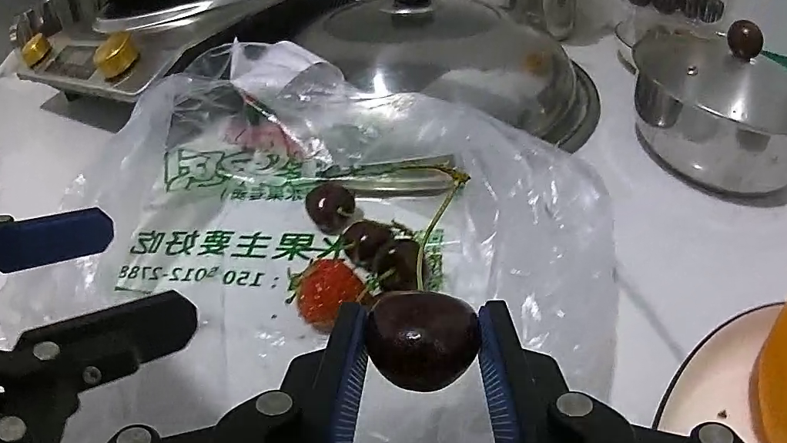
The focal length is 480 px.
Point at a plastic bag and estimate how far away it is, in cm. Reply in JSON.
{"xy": [506, 226], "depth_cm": 20.8}
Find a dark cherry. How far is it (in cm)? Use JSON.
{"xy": [423, 339], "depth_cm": 10.8}
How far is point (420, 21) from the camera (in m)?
0.367
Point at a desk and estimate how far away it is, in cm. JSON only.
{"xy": [737, 241], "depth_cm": 25.4}
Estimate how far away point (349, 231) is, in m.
0.251
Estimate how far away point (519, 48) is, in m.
0.352
